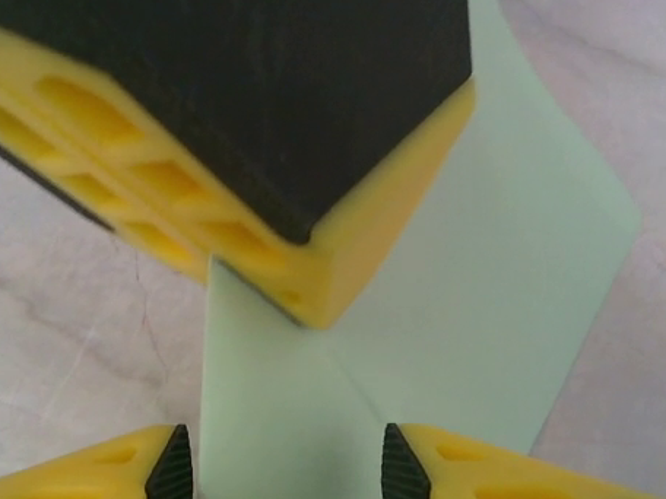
[request] Let me know the depth of the surface at 446,19. (Unit: mm) Return JSON.
[reply] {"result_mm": 70}
[request] I want to know how far the surface at 54,384 is from the camera. (Unit: mm) Return JSON.
[reply] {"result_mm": 123}
[request] is the surface at 161,418 closer than 200 mm to the camera
Return JSON.
[reply] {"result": true}
[request] The surface at 552,67: less than 300 mm from camera? Return JSON.
[reply] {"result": true}
[request] Is the surface at 443,388 nearer than 220 mm to the camera or not? Return JSON.
[reply] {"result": true}
